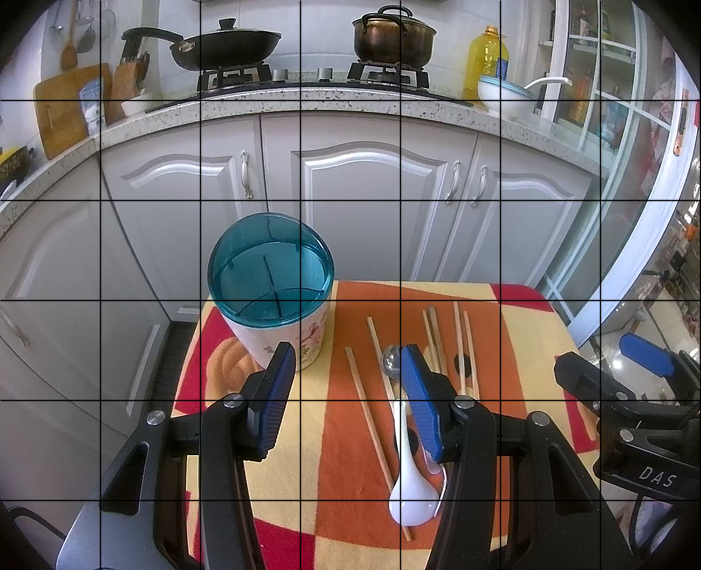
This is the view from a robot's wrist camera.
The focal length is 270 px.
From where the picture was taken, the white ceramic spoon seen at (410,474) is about 8.5 inches away.
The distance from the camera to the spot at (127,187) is 18.4 inches.
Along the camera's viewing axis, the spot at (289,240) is 11.2 inches out.
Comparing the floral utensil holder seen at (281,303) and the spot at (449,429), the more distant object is the floral utensil holder seen at (281,303).
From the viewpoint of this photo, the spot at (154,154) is 16.8 inches away.
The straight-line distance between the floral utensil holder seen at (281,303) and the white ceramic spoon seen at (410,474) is 8.5 inches.
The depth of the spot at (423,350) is 13.0 inches.
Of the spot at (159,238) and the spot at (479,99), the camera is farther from the spot at (479,99).
